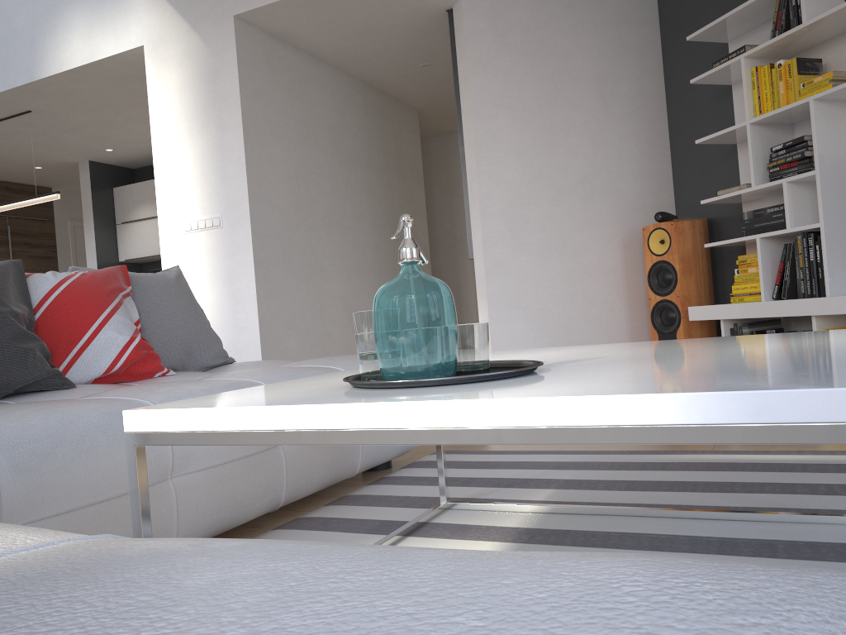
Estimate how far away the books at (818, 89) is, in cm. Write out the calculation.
Edge pixels: (798, 97), (843, 80)
Physical span: about 23.1 cm
Span in pixels = sqrt((843 - 798)^2 + (97 - 80)^2) = 48 px
Focal length: about 730 px
Depth = focal length * physical span / span in pixels = 730 * 23.1 / 48 = 351.3 cm
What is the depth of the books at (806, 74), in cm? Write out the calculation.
Edge pixels: (797, 57), (797, 100)
Physical span: about 21.3 cm
Span in pixels = 100 - 57 = 43 px
Depth = focal length * physical span / span in pixels = 730 * 21.3 / 43 = 361.6 cm
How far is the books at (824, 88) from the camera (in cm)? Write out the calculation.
Edge pixels: (799, 96), (845, 81)
Physical span: about 23.7 cm
Span in pixels = sqrt((845 - 799)^2 + (96 - 81)^2) = 48 px
Depth = focal length * physical span / span in pixels = 730 * 23.7 / 48 = 360.4 cm
